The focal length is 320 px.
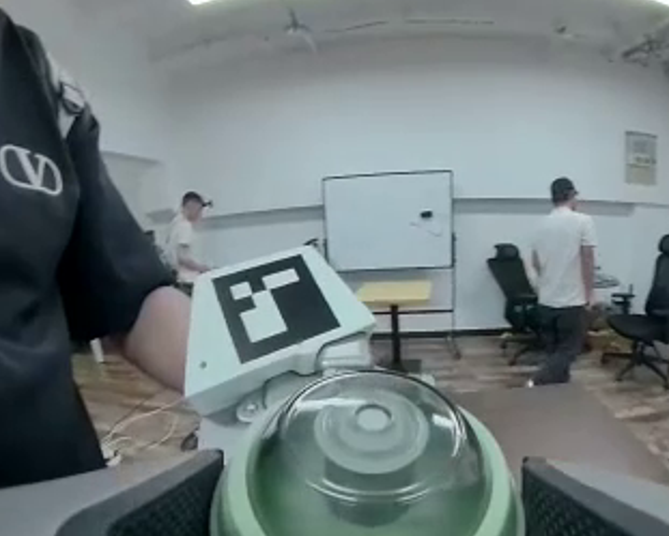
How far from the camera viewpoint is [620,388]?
6.292 ft

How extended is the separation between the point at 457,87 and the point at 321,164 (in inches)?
60.81

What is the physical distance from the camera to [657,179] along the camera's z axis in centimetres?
253.3

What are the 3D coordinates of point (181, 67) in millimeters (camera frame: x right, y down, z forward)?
(-1742, -2267, 3285)

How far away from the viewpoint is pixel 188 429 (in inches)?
82.47

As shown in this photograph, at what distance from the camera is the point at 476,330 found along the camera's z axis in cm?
327.9

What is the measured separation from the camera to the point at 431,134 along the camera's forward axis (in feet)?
9.810

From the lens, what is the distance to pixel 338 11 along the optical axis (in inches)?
105.15

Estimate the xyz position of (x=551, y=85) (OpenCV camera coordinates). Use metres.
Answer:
(2.121, -1.913, 2.657)

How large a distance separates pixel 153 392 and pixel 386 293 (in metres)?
2.265

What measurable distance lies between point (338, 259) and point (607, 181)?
9.720 feet

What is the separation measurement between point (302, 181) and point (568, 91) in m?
2.906

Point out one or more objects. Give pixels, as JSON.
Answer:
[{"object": "lid", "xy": [366, 511]}]

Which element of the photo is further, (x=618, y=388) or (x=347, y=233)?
(x=347, y=233)

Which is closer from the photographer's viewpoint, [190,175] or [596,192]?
[596,192]

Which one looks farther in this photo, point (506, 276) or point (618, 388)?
point (506, 276)

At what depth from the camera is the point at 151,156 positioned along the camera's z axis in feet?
10.723

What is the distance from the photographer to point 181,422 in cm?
217.5
